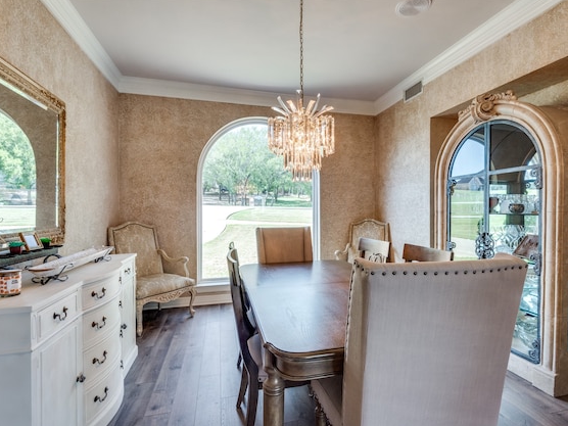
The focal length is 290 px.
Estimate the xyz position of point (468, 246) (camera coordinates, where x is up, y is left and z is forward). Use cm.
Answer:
(-32, -175, 270)

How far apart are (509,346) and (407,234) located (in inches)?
108

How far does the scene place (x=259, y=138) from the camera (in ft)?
13.7

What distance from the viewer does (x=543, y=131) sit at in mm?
1926

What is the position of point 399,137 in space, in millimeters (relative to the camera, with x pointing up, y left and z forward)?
(1000, -1541, 3817)

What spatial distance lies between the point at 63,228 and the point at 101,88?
5.41ft

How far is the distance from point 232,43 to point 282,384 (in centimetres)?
286

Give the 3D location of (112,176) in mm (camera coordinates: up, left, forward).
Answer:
(422, 1954, 3477)

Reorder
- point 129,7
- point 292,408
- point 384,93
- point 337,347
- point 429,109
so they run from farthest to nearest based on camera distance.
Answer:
point 384,93 > point 429,109 > point 129,7 > point 292,408 > point 337,347

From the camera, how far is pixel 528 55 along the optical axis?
214cm

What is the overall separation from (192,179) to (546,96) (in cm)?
378

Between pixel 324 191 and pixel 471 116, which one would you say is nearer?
pixel 471 116

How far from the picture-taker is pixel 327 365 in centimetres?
111

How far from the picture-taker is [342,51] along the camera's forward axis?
9.53 feet

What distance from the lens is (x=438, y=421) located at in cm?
101

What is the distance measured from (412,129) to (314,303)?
285 cm

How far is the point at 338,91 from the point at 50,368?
3.89 meters

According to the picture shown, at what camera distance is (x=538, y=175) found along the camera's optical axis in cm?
201

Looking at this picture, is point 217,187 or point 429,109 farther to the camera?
point 217,187

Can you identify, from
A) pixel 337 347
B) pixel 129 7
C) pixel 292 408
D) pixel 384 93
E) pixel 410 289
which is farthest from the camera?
pixel 384 93

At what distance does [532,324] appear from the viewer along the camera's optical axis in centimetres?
217

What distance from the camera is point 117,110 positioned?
3.66 m

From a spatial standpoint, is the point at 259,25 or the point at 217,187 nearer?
the point at 259,25
